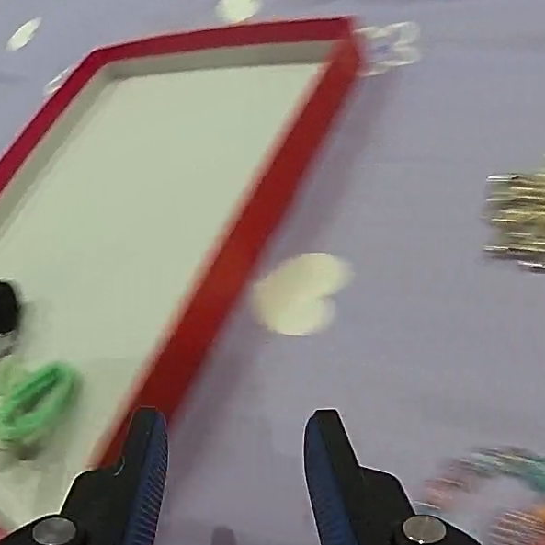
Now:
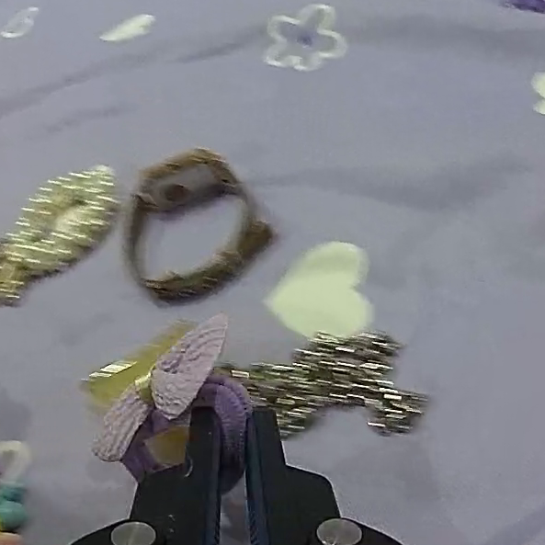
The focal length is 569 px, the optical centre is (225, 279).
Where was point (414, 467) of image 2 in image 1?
out of view
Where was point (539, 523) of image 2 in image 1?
out of view
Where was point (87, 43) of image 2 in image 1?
out of view
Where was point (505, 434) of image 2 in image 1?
out of view
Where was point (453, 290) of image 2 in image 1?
out of view
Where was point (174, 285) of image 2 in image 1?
out of view
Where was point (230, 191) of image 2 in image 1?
out of view
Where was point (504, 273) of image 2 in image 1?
out of view
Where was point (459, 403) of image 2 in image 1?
out of view
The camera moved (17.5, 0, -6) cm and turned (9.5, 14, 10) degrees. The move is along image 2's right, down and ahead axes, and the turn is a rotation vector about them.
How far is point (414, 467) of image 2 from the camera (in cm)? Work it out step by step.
Match in image 1: out of view, so can't triangulate
Depth ≈ 14.7 cm
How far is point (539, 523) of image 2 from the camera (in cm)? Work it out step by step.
Match in image 1: out of view, so can't triangulate
Depth ≈ 11.7 cm
